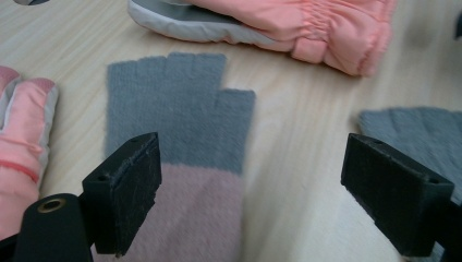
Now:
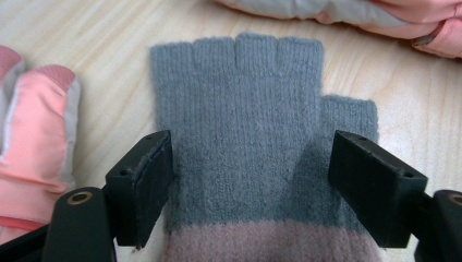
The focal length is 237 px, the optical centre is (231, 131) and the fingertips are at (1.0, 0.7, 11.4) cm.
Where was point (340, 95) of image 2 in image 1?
[231, 88]
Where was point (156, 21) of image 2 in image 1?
[115, 47]
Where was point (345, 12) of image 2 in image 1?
[238, 36]
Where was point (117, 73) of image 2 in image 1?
[85, 83]
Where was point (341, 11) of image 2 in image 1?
[235, 35]
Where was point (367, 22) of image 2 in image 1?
[254, 41]
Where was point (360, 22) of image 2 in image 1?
[250, 42]
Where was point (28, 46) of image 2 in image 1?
[25, 67]
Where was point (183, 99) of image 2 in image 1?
[125, 97]
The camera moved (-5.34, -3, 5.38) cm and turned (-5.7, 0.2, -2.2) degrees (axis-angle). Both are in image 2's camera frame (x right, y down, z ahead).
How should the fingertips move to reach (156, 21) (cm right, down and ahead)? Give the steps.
Same point in image 1: (115, 47)
Lens distortion: small
Corrected for the turn = (115, 47) rotated by (5.7, -0.2, 2.2) degrees = (113, 15)
Parallax in x = 113 - 156 = -43 px
Pixels from centre = 113 - 231 = -118 px
Depth = (focal length · move right - pixels from centre · move ahead) / parallax = (237 · (-5.34) - (-118) · 5.38) / (-43) = (-1265.58 - (-634.84)) / (-43) = -630.74 / (-43) = 14.7 cm
Right of the camera = (x - centre x) · depth / focal length = (156 - 231) · 14.7 / 237 = -4.7 cm
Down from the camera = (y - centre y) · depth / focal length = (21 - 131) · 14.7 / 237 = -6.8 cm
From the fingertips = (right, down, depth) - fingertips = (-4.7, -6.8, 14.7) - (1.0, 0.7, 11.4) = (-5.7, -7.5, 3.3) cm
Between the fingers? no
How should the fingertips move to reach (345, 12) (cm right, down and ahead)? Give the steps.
Same point in image 1: (238, 36)
Lens distortion: small
Corrected for the turn = (238, 36) rotated by (5.7, -0.2, 2.2) degrees = (242, 8)
Parallax in x = 242 - 345 = -103 px
Pixels from centre = 242 - 231 = 11 px
Depth = (focal length · move right - pixels from centre · move ahead) / parallax = (237 · (-5.34) - 11 · 5.38) / (-103) = (-1265.58 - 59.18) / (-103) = -1324.76 / (-103) = 12.9 cm
Right of the camera = (x - centre x) · depth / focal length = (345 - 231) · 12.9 / 237 = 6.2 cm
Down from the camera = (y - centre y) · depth / focal length = (12 - 131) · 12.9 / 237 = -6.5 cm
From the fingertips = (right, down, depth) - fingertips = (6.2, -6.5, 12.9) - (1.0, 0.7, 11.4) = (5.2, -7.2, 1.5) cm
Between the fingers? no
